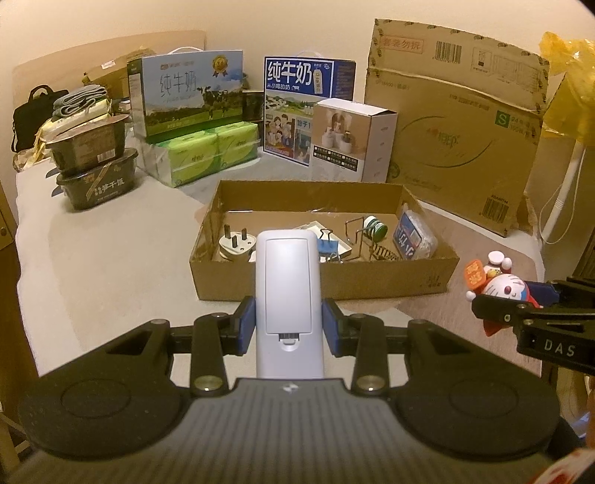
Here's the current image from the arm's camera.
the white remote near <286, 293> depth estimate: 14.7 cm.
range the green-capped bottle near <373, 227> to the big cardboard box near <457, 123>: 29.1 cm.
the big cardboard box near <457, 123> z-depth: 44.8 cm.
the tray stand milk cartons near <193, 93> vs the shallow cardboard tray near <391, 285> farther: The tray stand milk cartons.
